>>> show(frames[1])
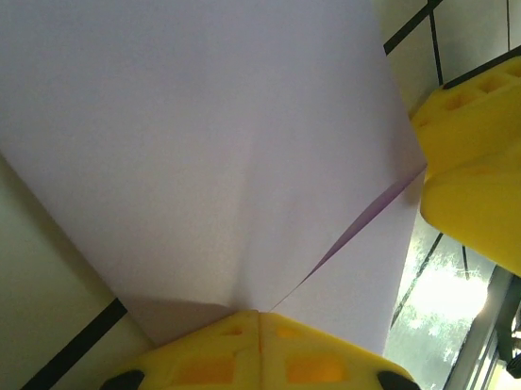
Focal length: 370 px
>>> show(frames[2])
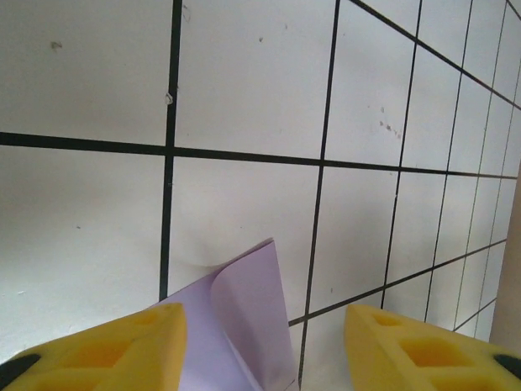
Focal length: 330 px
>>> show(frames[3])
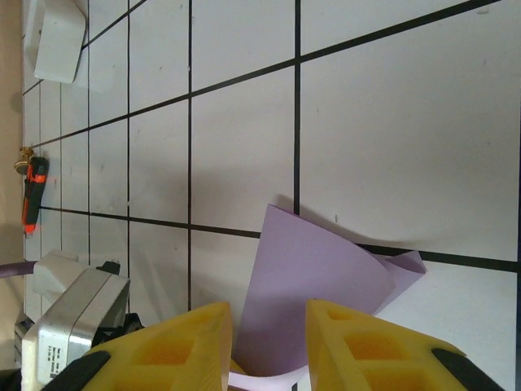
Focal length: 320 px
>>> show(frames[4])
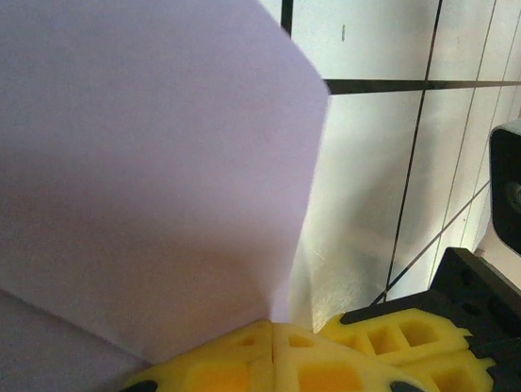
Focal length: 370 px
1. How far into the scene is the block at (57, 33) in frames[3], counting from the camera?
~0.360m
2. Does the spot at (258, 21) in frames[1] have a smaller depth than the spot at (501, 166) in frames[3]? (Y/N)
Y
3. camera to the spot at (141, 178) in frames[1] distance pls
~0.069m
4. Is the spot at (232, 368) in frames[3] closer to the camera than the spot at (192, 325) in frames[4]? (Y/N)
N
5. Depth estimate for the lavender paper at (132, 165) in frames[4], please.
~0.058m
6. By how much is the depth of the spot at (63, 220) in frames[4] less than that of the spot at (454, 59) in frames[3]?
0.076m
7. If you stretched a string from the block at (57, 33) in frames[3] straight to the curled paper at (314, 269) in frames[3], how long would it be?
~0.391m
